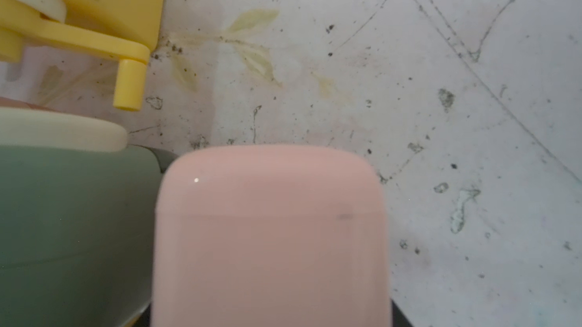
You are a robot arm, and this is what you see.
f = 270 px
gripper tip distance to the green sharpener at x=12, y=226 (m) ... 0.08
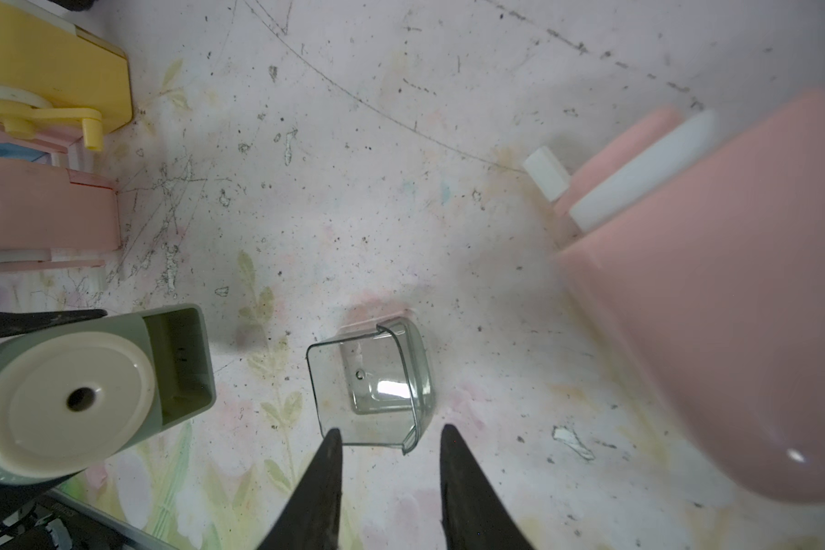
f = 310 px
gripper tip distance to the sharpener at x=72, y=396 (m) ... 0.13
